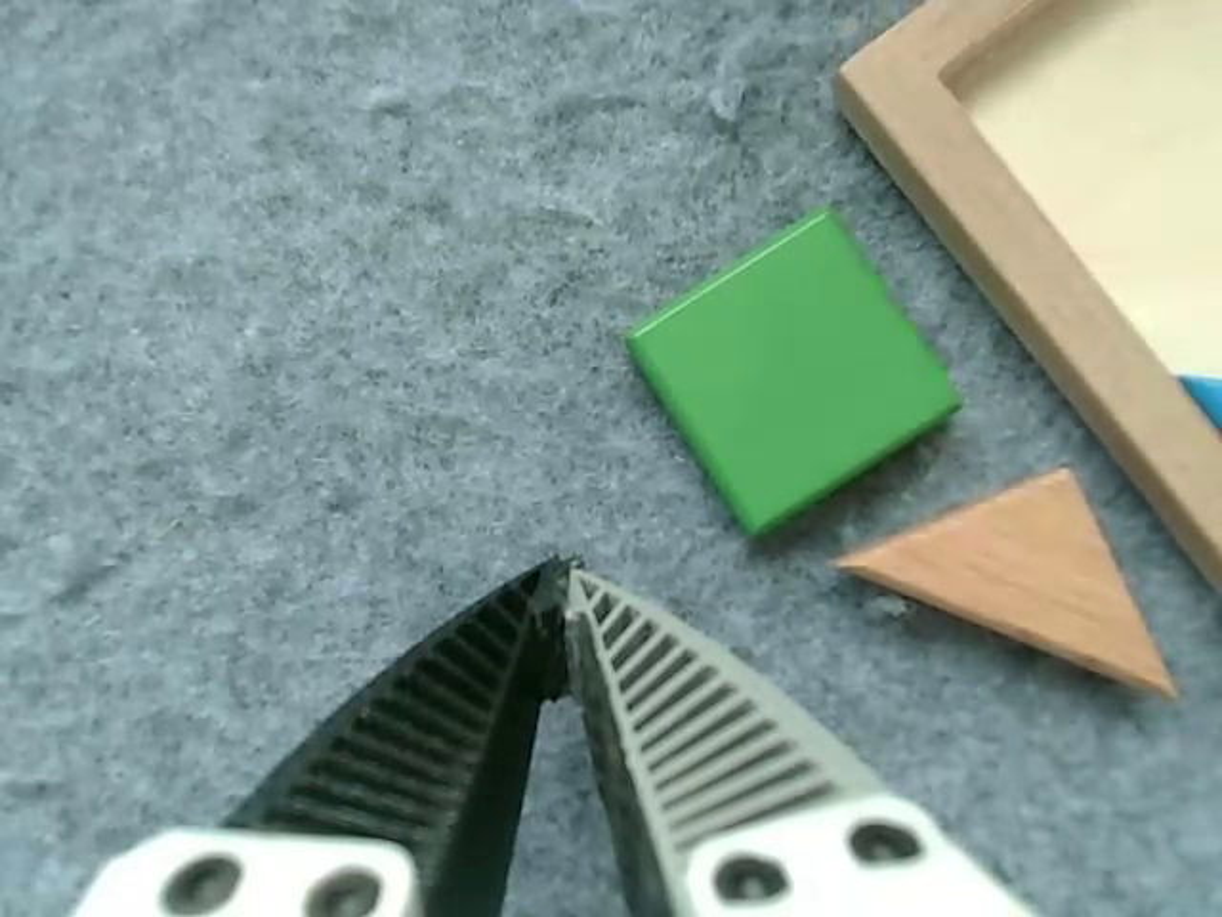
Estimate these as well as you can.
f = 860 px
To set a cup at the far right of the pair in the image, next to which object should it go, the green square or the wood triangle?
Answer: the wood triangle
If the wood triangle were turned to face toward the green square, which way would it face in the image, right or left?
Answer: left
